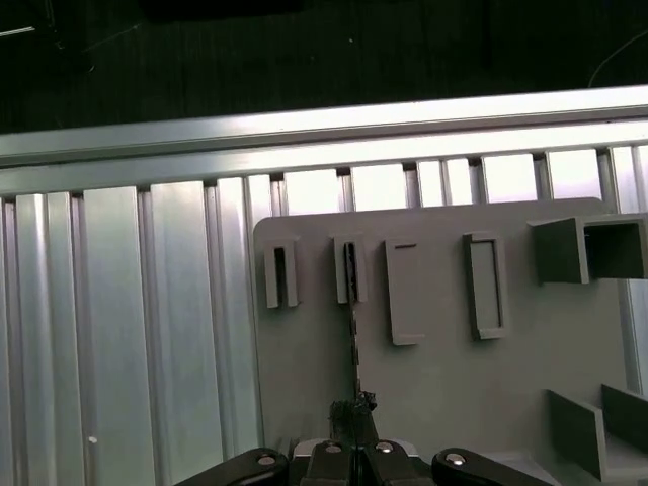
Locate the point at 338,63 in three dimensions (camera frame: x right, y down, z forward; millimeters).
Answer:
(43, -488, 1051)

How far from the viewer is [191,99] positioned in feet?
3.444

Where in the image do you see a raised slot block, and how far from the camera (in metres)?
(349, 271), 0.205 metres

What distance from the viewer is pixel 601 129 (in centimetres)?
24.2

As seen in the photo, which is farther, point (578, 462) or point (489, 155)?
point (489, 155)

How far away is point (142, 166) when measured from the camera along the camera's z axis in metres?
0.236

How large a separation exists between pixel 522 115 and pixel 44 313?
30.7 centimetres

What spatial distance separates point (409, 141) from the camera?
9.45 inches

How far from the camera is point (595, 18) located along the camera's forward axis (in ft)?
3.547

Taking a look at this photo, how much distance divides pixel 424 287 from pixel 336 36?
1013 mm

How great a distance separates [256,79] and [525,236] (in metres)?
0.963

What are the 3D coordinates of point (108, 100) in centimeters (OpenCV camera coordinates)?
(-55.1, -38.2, 102.5)

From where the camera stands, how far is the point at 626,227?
7.99 inches

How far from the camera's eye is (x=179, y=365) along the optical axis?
0.230m

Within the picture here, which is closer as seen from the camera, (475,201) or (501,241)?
(501,241)

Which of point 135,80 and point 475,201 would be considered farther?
point 135,80

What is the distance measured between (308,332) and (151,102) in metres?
1.003

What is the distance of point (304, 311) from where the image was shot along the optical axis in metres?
0.228
